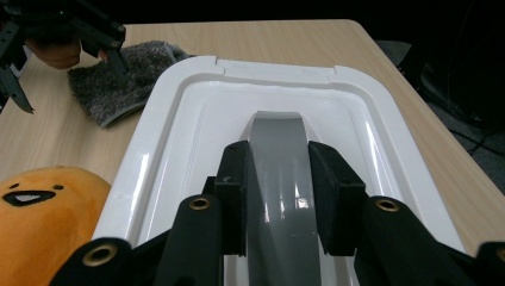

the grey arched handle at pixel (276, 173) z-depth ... 9.3 centimetres
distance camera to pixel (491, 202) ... 30.8 centimetres
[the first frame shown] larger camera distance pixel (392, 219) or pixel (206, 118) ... Pixel (206, 118)
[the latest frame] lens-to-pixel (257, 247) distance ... 8.2 centimetres
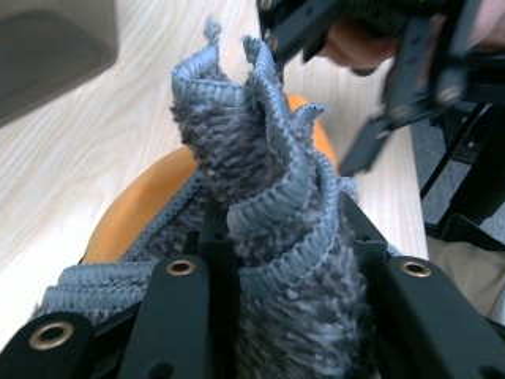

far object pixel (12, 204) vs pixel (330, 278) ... Pixel (12, 204)
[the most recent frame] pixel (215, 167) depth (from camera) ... 8.4 centimetres
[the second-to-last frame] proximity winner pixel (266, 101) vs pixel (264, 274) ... Pixel (264, 274)
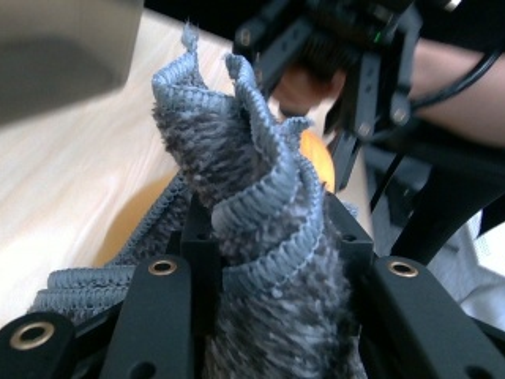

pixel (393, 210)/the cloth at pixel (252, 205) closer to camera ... The cloth at pixel (252, 205)
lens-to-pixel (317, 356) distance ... 6.7 centimetres
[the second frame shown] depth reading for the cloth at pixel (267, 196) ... 7.1 centimetres
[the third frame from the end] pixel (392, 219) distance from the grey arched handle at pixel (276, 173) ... 4.0 centimetres
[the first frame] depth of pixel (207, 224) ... 6.1 centimetres
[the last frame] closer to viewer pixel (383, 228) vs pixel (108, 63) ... Pixel (108, 63)
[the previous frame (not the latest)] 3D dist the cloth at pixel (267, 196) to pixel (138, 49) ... 31.1 centimetres
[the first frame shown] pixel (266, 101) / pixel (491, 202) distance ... 31.4 centimetres
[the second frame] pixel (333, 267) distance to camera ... 7.0 centimetres
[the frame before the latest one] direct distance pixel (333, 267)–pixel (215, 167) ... 3.6 centimetres
